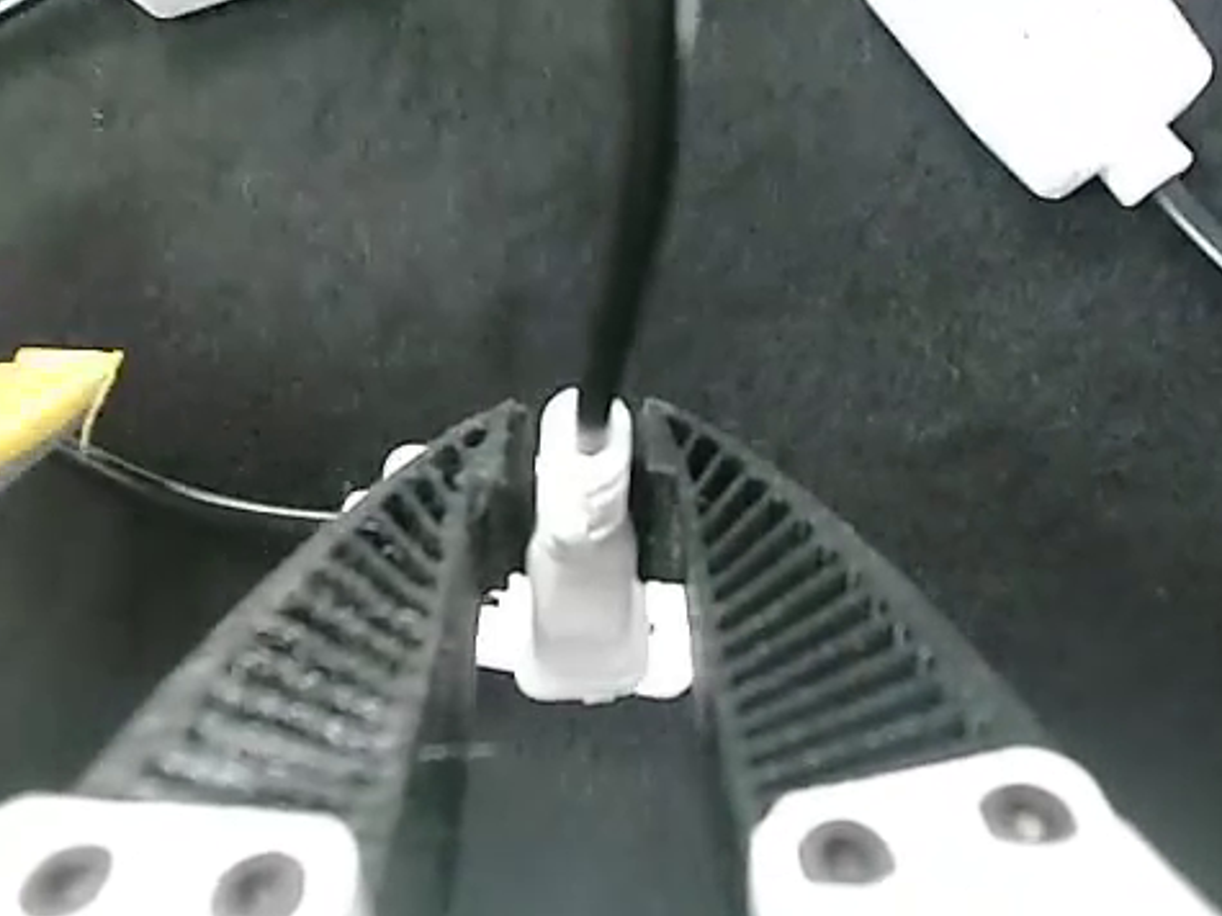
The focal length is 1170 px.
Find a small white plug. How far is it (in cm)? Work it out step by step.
Pixel: (585, 654)
Edge pixels: (530, 542), (635, 552)
Apparent span = sqrt((635 - 530)^2 + (552 - 542)^2) = 105 px
True span: about 1.1 cm
Depth = focal length * true span / apparent span = 1170 * 1.1 / 105 = 12.3 cm
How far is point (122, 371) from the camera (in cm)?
20.7
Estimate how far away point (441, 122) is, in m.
0.208
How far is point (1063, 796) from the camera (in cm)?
7.8
